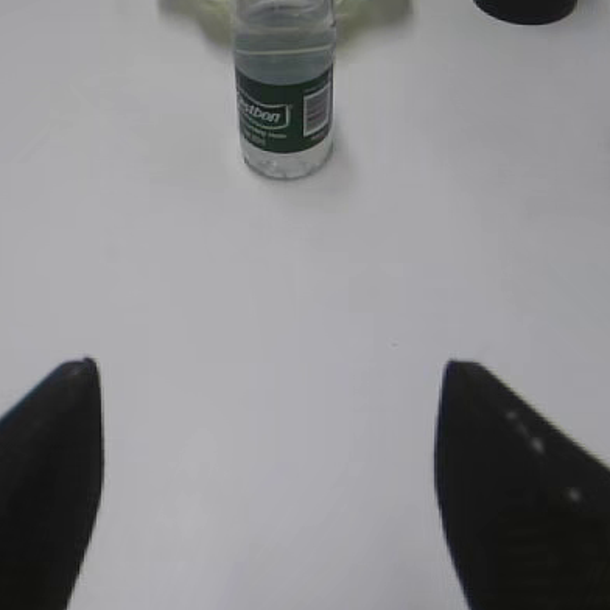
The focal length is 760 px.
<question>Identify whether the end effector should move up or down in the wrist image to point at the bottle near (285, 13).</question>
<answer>up</answer>
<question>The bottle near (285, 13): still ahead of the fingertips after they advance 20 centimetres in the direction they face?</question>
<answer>yes</answer>
